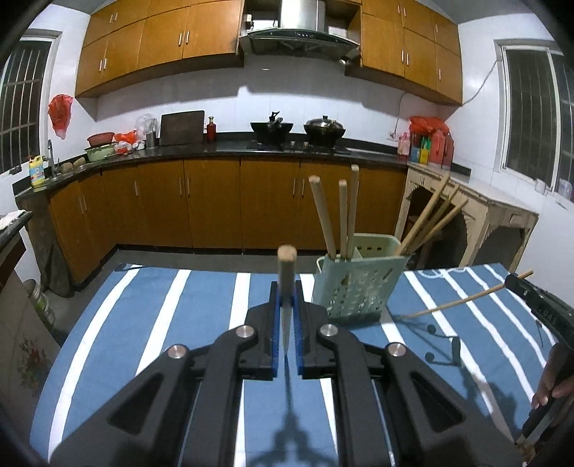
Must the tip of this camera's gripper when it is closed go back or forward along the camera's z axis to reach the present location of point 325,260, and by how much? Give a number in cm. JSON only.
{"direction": "forward", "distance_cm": 14.9}

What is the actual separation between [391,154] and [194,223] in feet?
6.12

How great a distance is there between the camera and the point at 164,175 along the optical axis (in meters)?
1.29

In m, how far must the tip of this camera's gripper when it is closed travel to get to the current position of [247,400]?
0.20

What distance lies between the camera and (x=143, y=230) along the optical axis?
4.823 ft

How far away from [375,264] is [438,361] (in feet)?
0.73

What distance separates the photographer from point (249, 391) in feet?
0.76

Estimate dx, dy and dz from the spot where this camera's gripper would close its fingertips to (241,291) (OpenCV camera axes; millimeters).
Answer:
(-86, 75, 275)

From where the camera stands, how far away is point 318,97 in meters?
1.63

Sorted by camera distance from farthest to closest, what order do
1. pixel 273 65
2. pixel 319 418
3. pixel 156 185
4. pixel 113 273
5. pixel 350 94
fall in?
pixel 350 94
pixel 273 65
pixel 156 185
pixel 113 273
pixel 319 418

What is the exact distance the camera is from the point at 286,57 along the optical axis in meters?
1.44

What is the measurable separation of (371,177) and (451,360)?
1.35 m

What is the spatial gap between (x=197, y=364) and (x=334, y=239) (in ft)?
5.31

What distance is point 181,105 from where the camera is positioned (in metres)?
1.55

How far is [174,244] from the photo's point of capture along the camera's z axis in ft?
5.12

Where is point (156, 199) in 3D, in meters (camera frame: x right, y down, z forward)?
(-0.926, -0.245, 1.364)

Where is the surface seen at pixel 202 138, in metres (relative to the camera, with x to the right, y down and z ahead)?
(-0.720, -0.823, 1.665)

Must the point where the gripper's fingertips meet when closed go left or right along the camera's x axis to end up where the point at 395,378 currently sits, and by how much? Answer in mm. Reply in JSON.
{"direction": "right", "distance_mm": 35}

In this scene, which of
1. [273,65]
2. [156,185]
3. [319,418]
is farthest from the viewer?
[273,65]

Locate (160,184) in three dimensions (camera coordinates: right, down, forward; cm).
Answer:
(-86.8, -34.6, 131.5)

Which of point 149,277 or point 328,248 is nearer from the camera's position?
point 328,248

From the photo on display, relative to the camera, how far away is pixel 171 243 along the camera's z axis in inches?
61.01

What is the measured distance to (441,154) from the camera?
59.86 inches

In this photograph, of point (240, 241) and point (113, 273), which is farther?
point (240, 241)

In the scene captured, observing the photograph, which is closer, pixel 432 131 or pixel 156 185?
pixel 156 185

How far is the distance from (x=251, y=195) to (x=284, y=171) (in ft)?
0.88

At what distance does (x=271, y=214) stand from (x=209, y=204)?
432 millimetres
